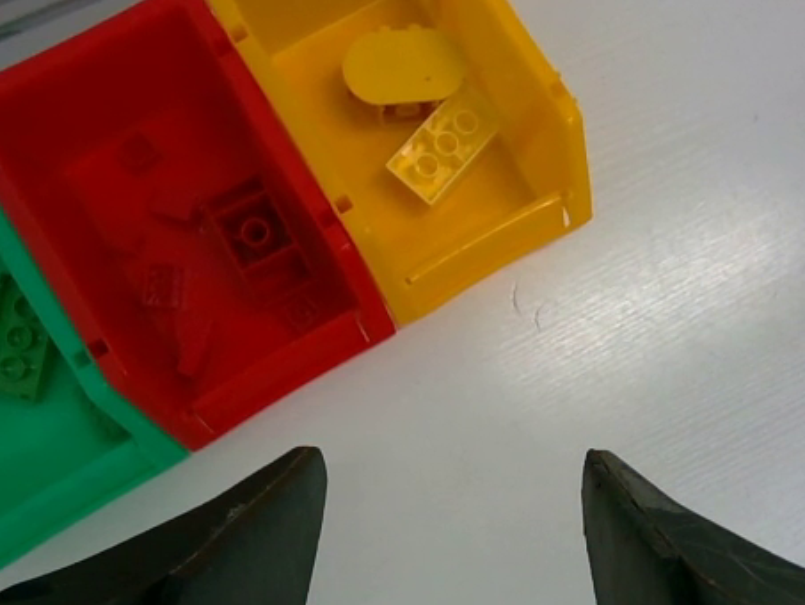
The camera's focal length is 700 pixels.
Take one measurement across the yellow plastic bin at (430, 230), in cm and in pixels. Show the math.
Actual size ≈ 11.6 cm
Edges: (301, 149), (518, 20)
Size in the image = √((518 − 301)² + (149 − 20)²) = 252 px
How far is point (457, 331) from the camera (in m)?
0.389
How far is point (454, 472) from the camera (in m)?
0.388
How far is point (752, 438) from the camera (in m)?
0.404
